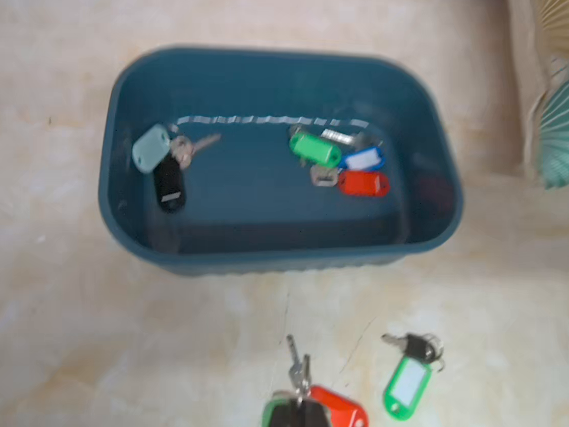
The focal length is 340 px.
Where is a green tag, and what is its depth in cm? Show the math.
Pixel: (410, 378)
Endpoints: (392, 415), (419, 362)
Apparent size = √((419 - 392)² + (415 - 362)²) = 59 px
Physical size ≈ 4.2 cm
Depth = focal length × physical size / apparent size = 340 × 4.2 / 59 = 24.2 cm
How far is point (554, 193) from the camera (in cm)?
35.0
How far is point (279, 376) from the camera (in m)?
0.245
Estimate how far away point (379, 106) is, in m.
0.310
